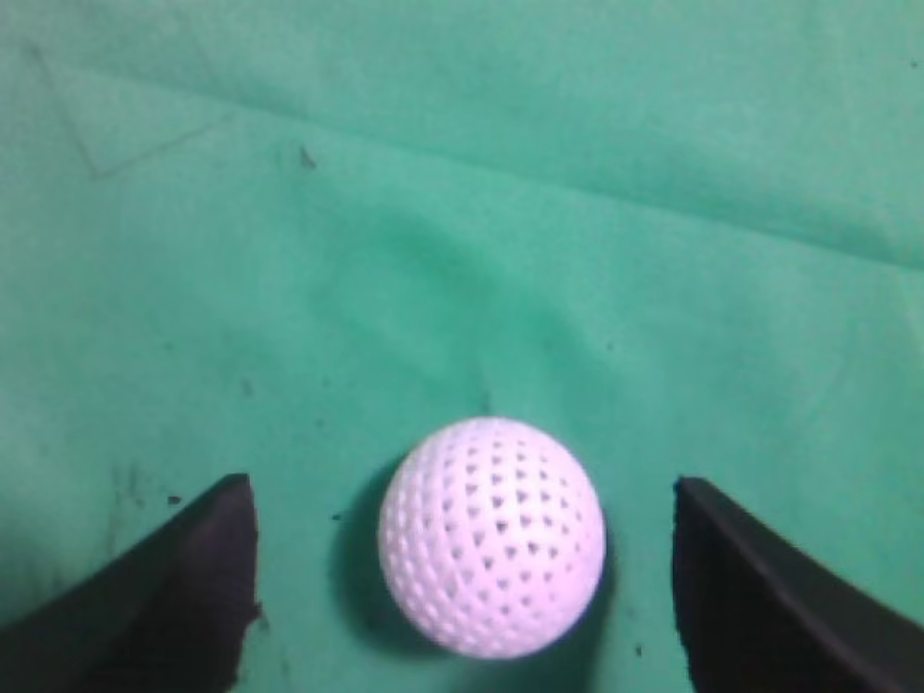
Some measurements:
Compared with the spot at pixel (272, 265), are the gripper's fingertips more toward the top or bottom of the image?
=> bottom
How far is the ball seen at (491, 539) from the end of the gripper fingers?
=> 0.5 in
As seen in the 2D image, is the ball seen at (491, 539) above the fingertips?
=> no
